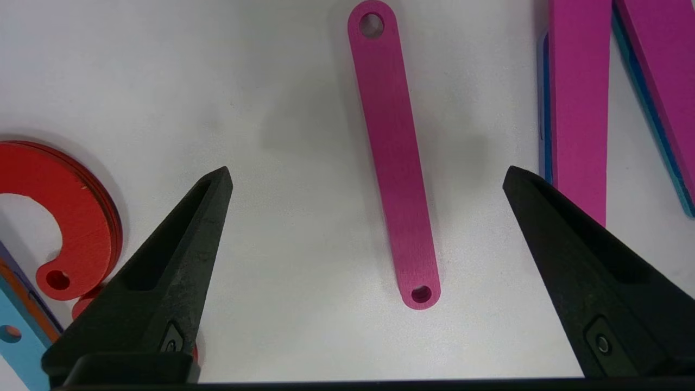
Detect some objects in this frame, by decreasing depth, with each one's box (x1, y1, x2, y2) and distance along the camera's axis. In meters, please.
1. red curved piece: [71, 285, 103, 320], 0.151 m
2. red curved piece: [0, 141, 122, 300], 0.141 m
3. red curved piece: [348, 0, 440, 310], 0.126 m
4. magenta flat bar: [616, 0, 695, 197], 0.124 m
5. magenta flat bar: [549, 0, 612, 225], 0.123 m

